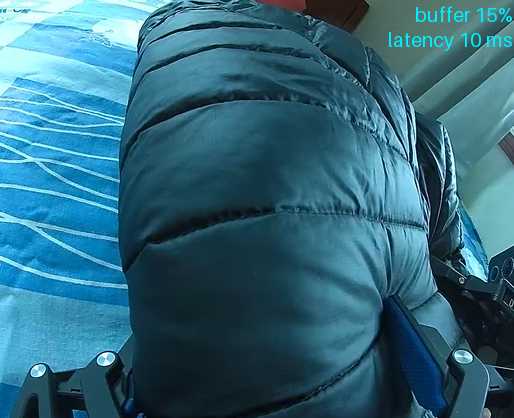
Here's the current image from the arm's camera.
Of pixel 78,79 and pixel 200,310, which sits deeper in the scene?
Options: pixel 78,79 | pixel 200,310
pixel 78,79
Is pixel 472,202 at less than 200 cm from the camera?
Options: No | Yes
Yes
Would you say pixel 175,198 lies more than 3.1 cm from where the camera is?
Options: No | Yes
Yes
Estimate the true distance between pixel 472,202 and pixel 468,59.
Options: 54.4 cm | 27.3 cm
54.4 cm
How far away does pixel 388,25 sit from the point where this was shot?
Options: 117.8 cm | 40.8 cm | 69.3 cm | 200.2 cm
117.8 cm
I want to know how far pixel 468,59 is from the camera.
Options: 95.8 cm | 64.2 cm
64.2 cm
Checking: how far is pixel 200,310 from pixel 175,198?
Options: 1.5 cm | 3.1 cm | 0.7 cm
3.1 cm
